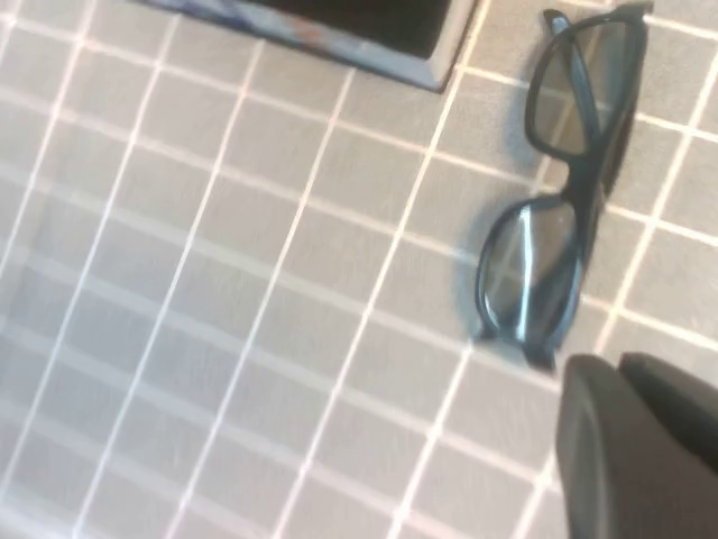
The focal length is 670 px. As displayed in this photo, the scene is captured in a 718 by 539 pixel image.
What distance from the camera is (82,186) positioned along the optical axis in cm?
34.7

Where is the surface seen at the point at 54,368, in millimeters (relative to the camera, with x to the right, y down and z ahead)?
(-149, 46, 345)

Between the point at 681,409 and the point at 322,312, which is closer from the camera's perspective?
the point at 681,409

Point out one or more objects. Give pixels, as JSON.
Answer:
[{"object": "glasses", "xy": [582, 189]}]

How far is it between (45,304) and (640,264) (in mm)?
284

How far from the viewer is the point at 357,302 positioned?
12.08 inches

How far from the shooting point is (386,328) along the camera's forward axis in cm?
30.2

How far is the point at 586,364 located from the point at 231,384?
233 millimetres

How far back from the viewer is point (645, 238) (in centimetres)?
27.7

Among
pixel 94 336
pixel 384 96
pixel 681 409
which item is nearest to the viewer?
pixel 681 409

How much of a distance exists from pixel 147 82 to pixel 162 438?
17.6 cm

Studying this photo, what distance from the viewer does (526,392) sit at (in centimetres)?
28.5

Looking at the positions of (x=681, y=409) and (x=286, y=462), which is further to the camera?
(x=286, y=462)

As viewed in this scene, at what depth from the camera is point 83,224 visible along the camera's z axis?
345 millimetres

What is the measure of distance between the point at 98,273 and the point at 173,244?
43mm

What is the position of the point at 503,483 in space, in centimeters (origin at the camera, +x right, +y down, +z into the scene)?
(6.5, 8.7, 28.5)

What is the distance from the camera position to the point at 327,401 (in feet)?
1.008

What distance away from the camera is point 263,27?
12.22 inches
